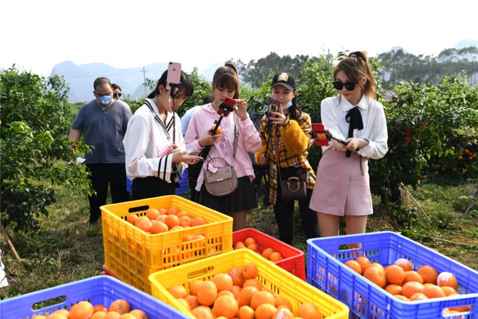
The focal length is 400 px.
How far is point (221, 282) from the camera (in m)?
1.642
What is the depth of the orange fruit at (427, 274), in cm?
169.7
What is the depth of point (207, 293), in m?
1.538
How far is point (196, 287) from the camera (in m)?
1.604
